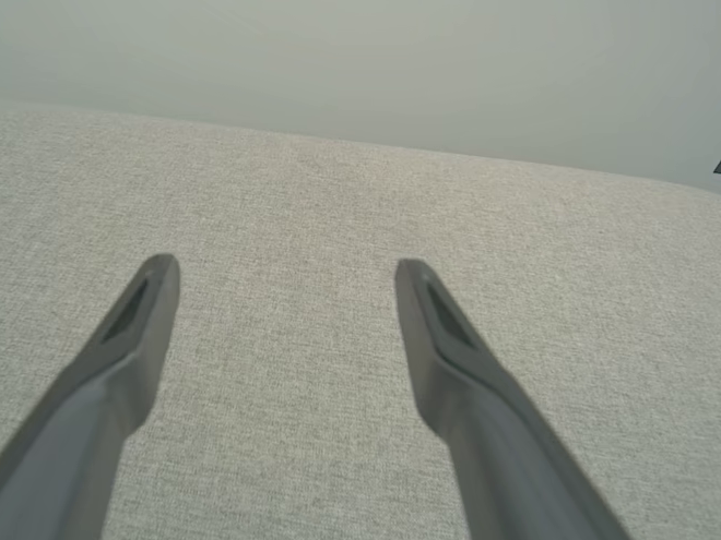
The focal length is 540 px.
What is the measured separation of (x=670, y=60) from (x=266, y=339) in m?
0.562

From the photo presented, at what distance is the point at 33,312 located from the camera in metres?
0.247

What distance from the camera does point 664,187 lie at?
48.4cm

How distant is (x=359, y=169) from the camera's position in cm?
41.3

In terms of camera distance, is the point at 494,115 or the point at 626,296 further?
the point at 494,115

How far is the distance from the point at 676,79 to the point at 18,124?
658 mm

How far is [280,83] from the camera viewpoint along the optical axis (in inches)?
24.62

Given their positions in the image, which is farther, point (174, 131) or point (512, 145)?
point (512, 145)

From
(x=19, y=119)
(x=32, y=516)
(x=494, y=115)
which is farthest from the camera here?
(x=494, y=115)

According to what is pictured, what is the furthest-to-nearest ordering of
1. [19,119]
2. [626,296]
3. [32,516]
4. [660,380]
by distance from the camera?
[19,119] → [626,296] → [660,380] → [32,516]

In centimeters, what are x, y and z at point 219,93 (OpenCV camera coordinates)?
(-17.5, -22.1, 63.7)

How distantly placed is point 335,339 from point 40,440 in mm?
213

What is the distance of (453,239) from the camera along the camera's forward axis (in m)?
0.354

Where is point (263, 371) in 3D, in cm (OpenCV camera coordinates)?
(-4.5, 4.8, 25.1)

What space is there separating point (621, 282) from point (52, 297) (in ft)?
1.076

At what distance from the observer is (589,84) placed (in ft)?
2.030

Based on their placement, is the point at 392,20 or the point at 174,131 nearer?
the point at 174,131

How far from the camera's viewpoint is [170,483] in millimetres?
208

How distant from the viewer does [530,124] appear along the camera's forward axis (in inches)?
25.73

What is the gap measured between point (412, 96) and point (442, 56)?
57 millimetres

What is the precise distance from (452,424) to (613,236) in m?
0.348

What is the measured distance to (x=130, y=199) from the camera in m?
0.325

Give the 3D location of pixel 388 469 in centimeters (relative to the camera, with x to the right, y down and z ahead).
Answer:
(1.0, 8.1, 23.2)
